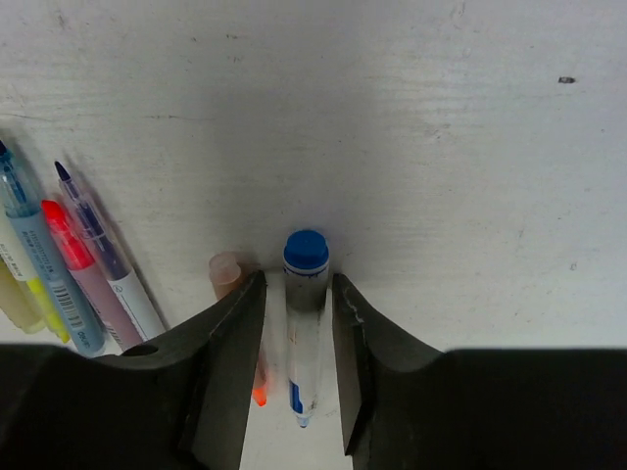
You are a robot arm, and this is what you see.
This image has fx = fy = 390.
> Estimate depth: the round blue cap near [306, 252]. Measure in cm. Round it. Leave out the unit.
13
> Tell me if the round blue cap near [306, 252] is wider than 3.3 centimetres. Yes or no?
No
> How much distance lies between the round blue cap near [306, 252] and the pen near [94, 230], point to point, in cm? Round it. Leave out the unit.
7
